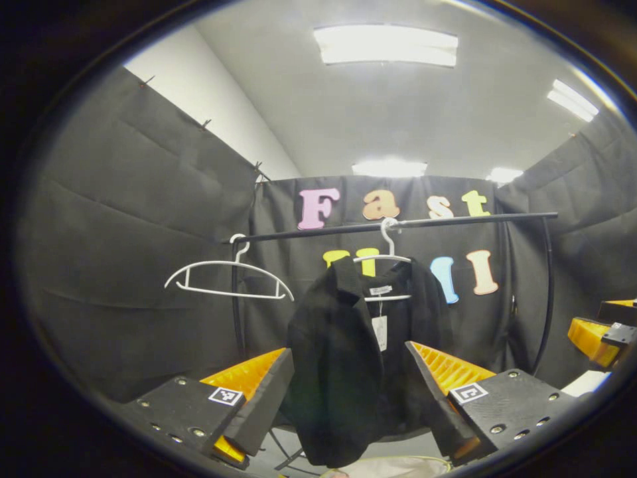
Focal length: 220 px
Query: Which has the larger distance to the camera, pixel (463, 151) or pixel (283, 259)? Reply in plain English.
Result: Between pixel (463, 151) and pixel (283, 259), the one lying at greater depth is pixel (463, 151).
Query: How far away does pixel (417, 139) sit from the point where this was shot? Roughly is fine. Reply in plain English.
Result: Seen from the camera, pixel (417, 139) lies at a depth of 2.3 m.
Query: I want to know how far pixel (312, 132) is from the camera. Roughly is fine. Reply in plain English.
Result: The distance between the camera and pixel (312, 132) comes out to 2.5 m.
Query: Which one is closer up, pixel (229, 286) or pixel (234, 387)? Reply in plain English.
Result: In the comparison between pixel (229, 286) and pixel (234, 387), the closer to the camera is pixel (234, 387).
